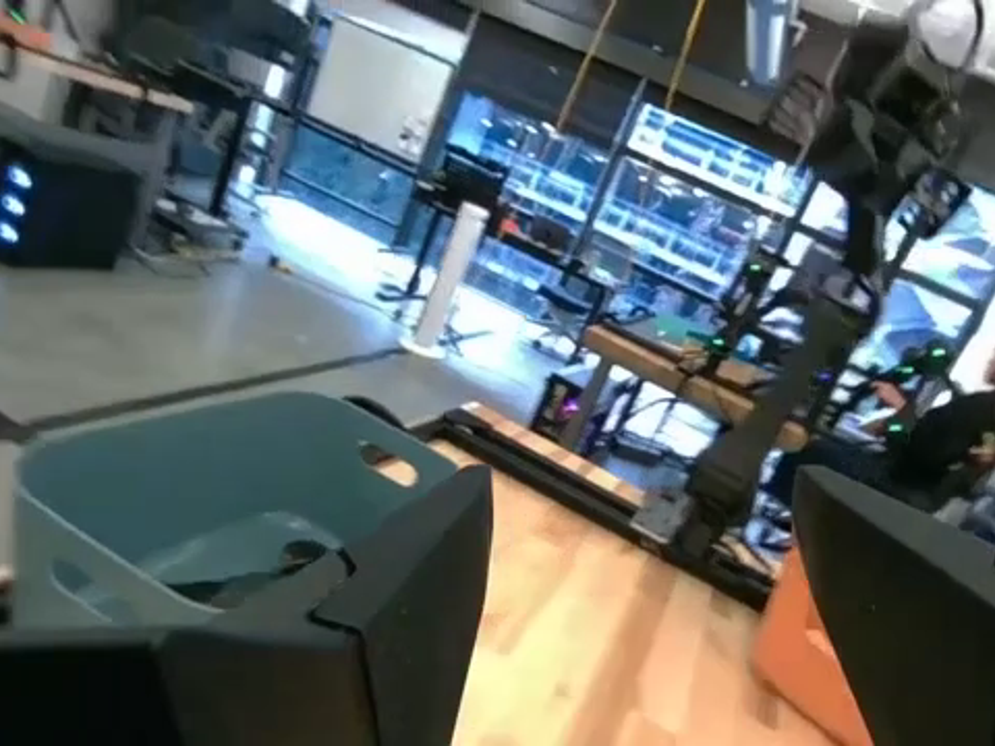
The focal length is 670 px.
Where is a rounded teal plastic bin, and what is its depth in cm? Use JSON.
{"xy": [164, 500], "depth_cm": 46.2}
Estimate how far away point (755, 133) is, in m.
4.575
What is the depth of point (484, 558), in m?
0.098
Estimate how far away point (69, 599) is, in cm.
33.1
